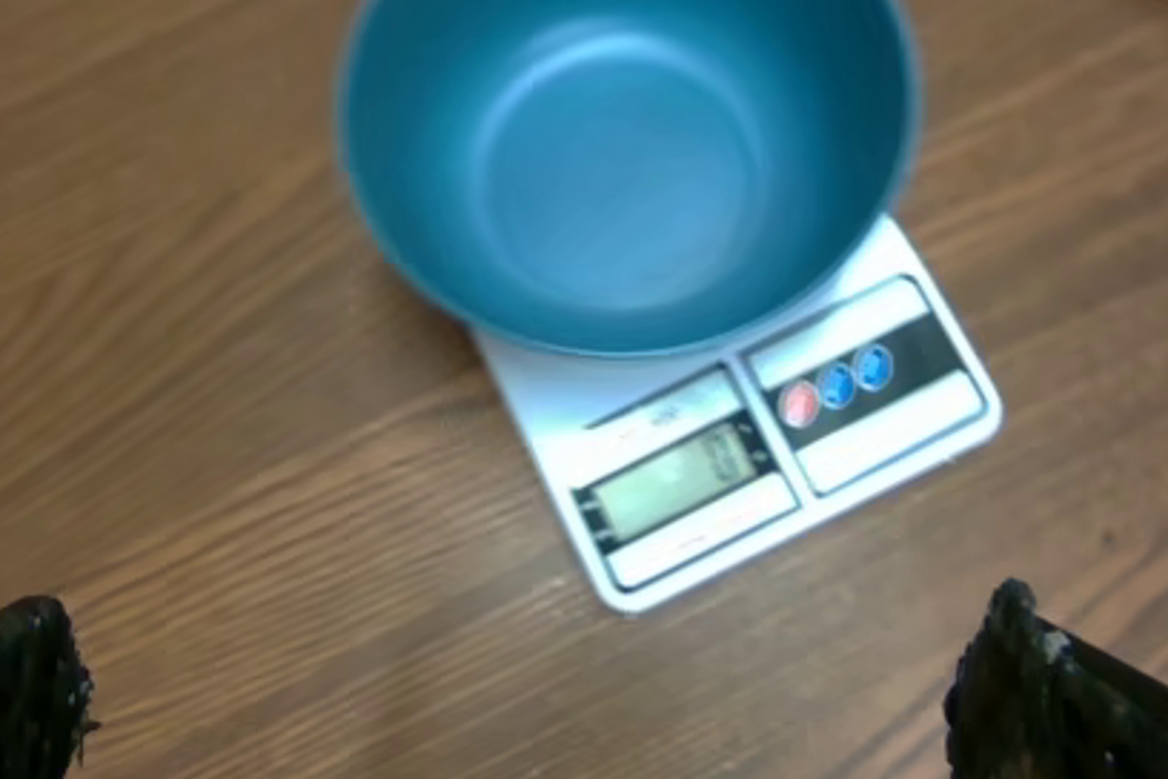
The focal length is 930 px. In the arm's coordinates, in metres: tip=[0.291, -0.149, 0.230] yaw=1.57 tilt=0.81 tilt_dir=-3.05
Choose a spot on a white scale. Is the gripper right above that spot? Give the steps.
White scale: at (714, 448)
Spot straight below the gripper: (590, 657)
Error right in the picture ~ 0.043 m
Error up in the picture ~ 0.068 m
Picture right, in the arm's axes = (cos(yaw), sin(yaw)) = (cos(1.57), sin(1.57)) = (0.001, 1.000)
Picture up, in the arm's axes = (-sin(yaw), cos(yaw)) = (-1.000, 0.001)
Move = error right * picture right + error up * picture up = 0.043 * (0.001, 1.000) + 0.068 * (-1.000, 0.001) = (-0.068, 0.043) m
Goal = tip + move = (0.291, -0.149) + (-0.068, 0.043) = (0.223, -0.106) m
Distance to move = sqrt((-0.068)**2 + 0.043**2) = 0.080 m
Lined up (within 0.02 m)? 0.080 >= 0.02, so no
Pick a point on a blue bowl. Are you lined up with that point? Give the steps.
Blue bowl: at (631, 104)
Spot straight below the gripper: (590, 657)
Error right in the picture ~ 0.018 m
Error up in the picture ~ 0.193 m
Picture right, in the arm's axes = (cos(yaw), sin(yaw)) = (cos(1.57), sin(1.57)) = (0.001, 1.000)
Picture up, in the arm's axes = (-sin(yaw), cos(yaw)) = (-1.000, 0.001)
Move = error right * picture right + error up * picture up = 0.018 * (0.001, 1.000) + 0.193 * (-1.000, 0.001) = (-0.193, 0.018) m
Goal = tip + move = (0.291, -0.149) + (-0.193, 0.018) = (0.098, -0.131) m
Distance to move = sqrt((-0.193)**2 + 0.018**2) = 0.194 m
Lined up (within 0.02 m)? 0.194 >= 0.02, so no
